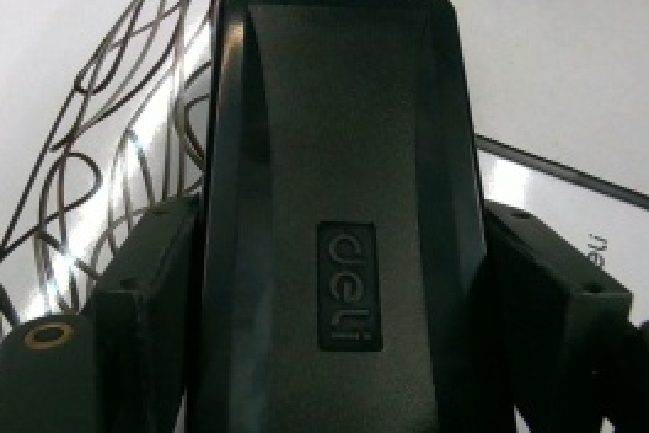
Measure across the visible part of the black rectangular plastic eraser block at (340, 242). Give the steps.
Real size ≈ 4.1 cm
Edge pixels: (207, 242), (483, 242)
Size in the image = 483 − 207 = 276 px
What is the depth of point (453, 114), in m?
0.087
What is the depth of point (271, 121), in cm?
8.5
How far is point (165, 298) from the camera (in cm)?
6.8
